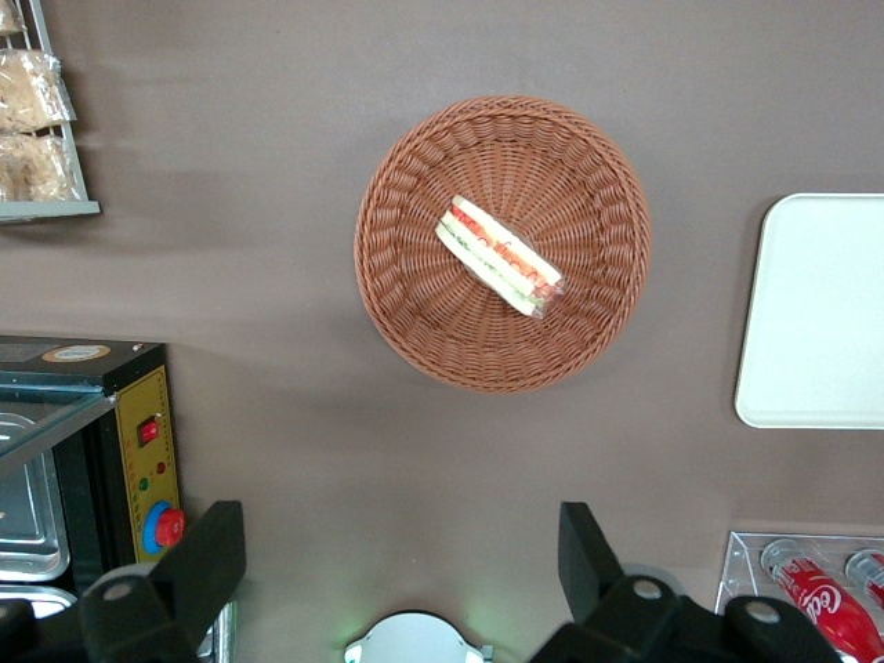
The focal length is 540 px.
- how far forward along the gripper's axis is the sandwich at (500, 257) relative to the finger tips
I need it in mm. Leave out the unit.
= 344
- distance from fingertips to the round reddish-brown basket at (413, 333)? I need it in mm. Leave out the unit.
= 418
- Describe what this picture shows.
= A wrapped sandwich sits in a round woven basket on a gray surface, with a white tray, red Coca-Cola bottles in a clear bin, a black and yellow machine, a rack of wrapped packages and black gripper parts around it.
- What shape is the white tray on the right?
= Rectangular with rounded corners
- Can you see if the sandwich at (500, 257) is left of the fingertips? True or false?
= false
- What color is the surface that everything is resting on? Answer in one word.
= Gray
